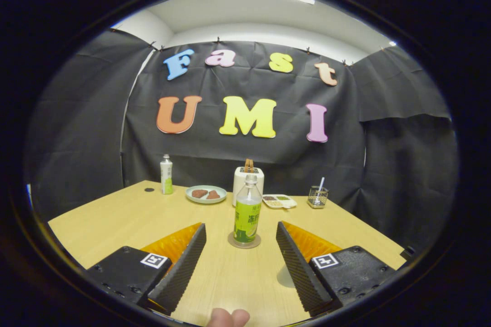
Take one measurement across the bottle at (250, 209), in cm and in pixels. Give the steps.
Physical size: about 5.4 cm
Opposite edges: (235, 208), (259, 211)
Size in pixels = sqrt((259 - 235)^2 + (211 - 208)^2) = 24 px
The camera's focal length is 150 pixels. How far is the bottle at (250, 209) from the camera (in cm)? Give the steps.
Depth = focal length * physical size / size in pixels = 150 * 5.4 / 24 = 33.8 cm
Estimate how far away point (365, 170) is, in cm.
80.9
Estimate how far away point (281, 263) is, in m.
0.244
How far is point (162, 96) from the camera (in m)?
0.754
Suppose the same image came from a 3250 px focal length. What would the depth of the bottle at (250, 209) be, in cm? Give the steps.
Depth = focal length * physical size / size in pixels = 3250 * 5.4 / 24 = 731.2 cm
